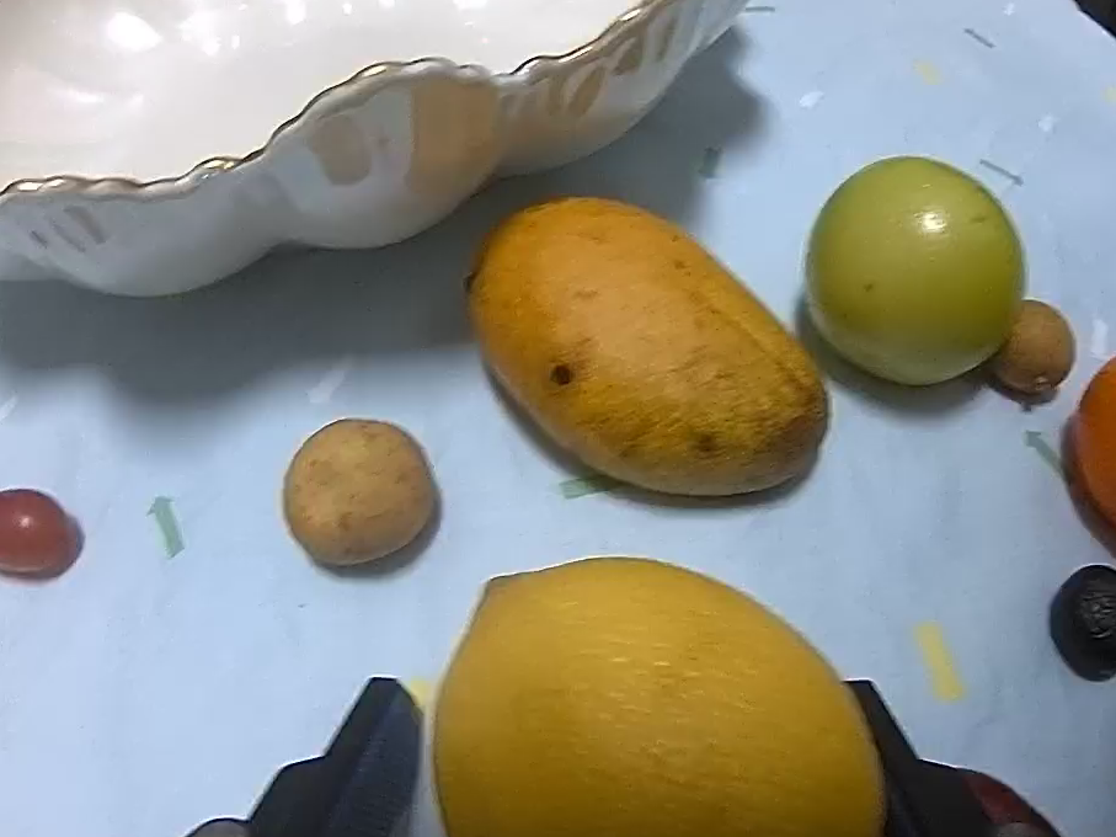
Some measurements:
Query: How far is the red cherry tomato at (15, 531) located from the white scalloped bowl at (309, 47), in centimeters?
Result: 19.8 cm
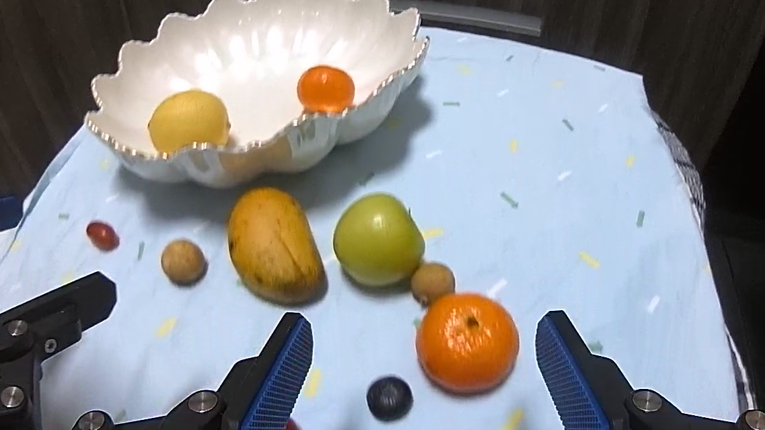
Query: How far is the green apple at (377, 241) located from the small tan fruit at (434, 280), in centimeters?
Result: 3.6 cm
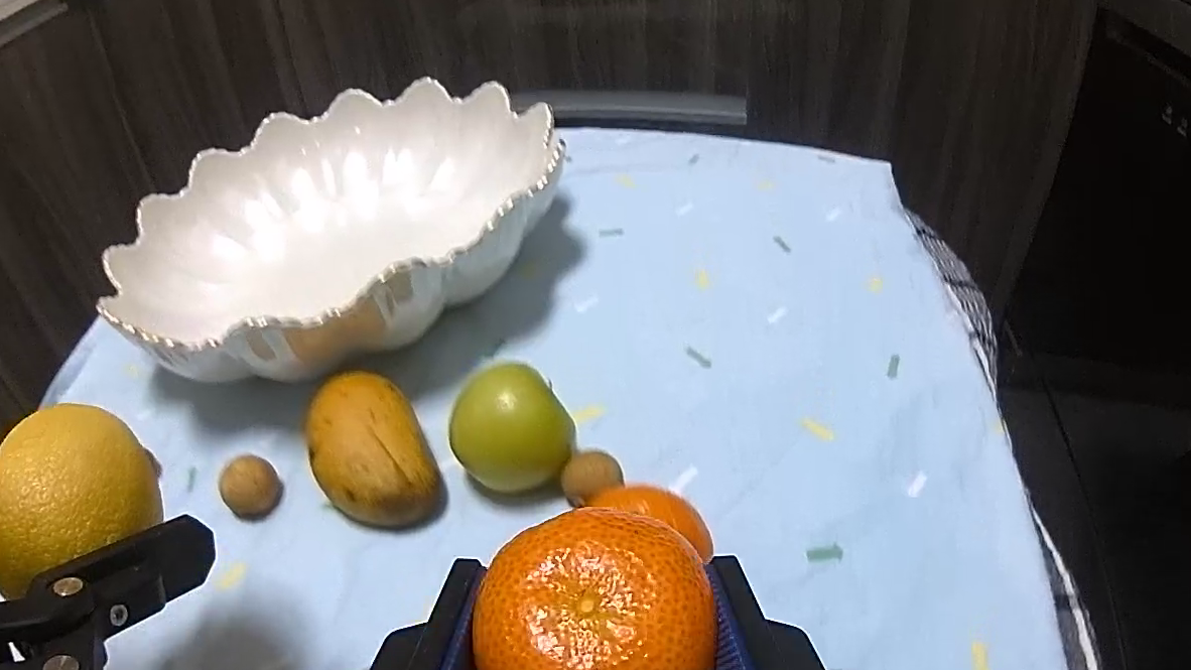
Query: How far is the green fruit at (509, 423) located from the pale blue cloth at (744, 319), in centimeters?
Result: 14.4 cm
